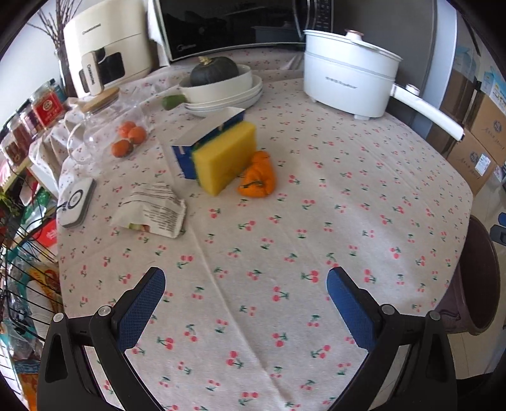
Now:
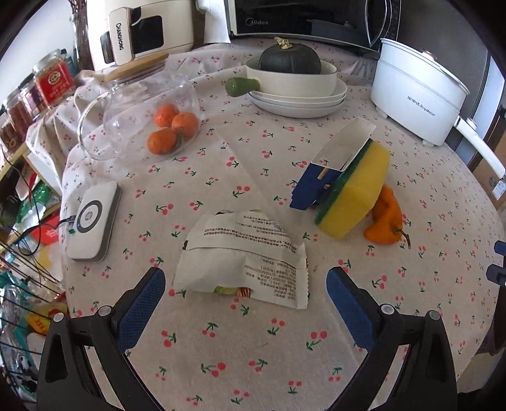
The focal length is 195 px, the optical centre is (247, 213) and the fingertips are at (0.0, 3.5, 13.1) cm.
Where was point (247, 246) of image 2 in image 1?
[146, 199]
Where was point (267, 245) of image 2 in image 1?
[158, 198]
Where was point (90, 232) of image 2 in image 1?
[74, 208]
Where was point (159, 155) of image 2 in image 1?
[120, 157]
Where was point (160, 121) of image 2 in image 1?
[122, 135]
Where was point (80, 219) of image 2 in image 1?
[69, 202]
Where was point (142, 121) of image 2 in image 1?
[113, 135]
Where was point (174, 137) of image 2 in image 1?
[127, 145]
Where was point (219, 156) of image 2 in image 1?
[154, 154]
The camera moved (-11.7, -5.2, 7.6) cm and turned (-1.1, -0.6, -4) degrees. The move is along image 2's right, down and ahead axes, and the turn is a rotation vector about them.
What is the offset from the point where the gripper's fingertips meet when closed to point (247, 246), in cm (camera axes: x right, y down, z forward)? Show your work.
In image 1: (146, 199)
Lens distortion: too large to triangulate
Depth ≈ 13.3 cm
Right of the camera = (x - centre x) · depth / focal length = (247 - 247) · 13.3 / 195 = 0.0 cm
Down from the camera = (y - centre y) · depth / focal length = (246 - 213) · 13.3 / 195 = 2.3 cm
From the fingertips = (right, down, depth) - fingertips = (0.0, 2.3, 13.3) - (0.0, 3.5, 13.1) = (0.0, -1.2, 0.2) cm
Between the fingers? maybe
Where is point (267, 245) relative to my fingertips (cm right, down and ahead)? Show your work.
In image 1: (158, 198)
Lens distortion: too large to triangulate
Depth ≈ 13.8 cm
Right of the camera = (x - centre x) · depth / focal length = (267 - 247) · 13.8 / 195 = 1.4 cm
Down from the camera = (y - centre y) · depth / focal length = (245 - 213) · 13.8 / 195 = 2.3 cm
From the fingertips = (right, down, depth) - fingertips = (1.4, 2.3, 13.8) - (0.0, 3.5, 13.1) = (1.4, -1.2, 0.7) cm
Between the fingers? maybe
